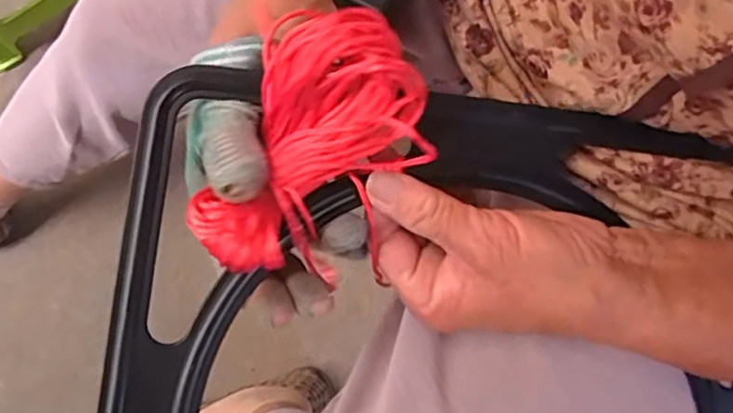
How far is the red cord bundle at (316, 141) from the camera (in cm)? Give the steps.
Edges: (370, 11), (246, 273)
Actual size ≈ 12.7 cm
Apparent size = sqrt((370 - 246)^2 + (273 - 11)^2) = 290 px
Focal length ≈ 620 px
Depth = focal length * actual size / apparent size = 620 * 12.7 / 290 = 27.2 cm
